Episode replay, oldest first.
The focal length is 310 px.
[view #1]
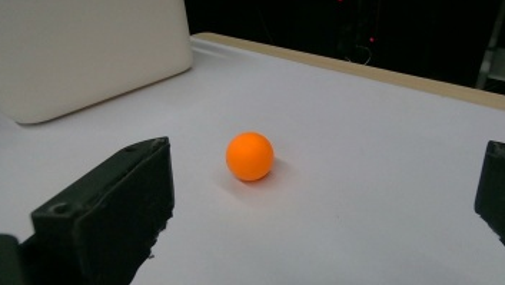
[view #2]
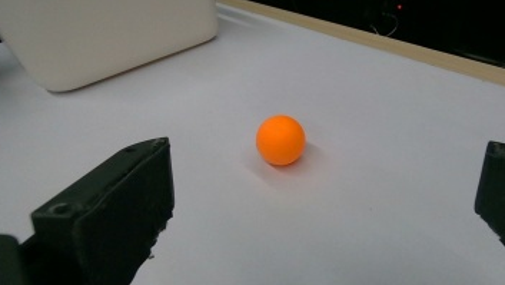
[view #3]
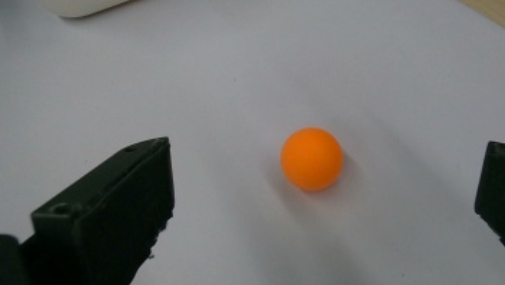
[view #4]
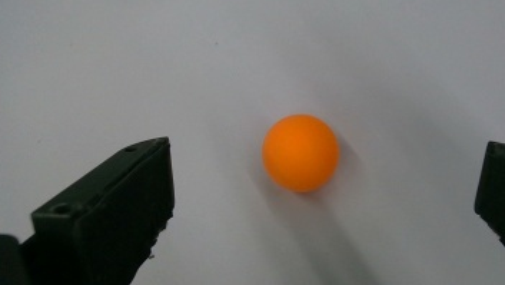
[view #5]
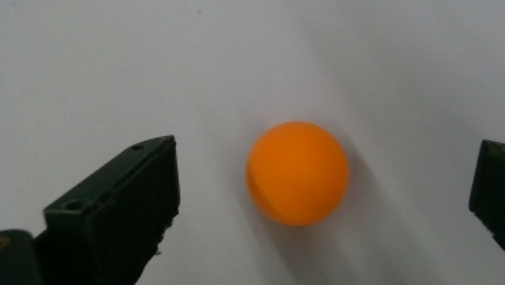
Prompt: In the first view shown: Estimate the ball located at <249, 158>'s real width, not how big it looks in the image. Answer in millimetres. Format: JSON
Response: {"answer_mm": 38}

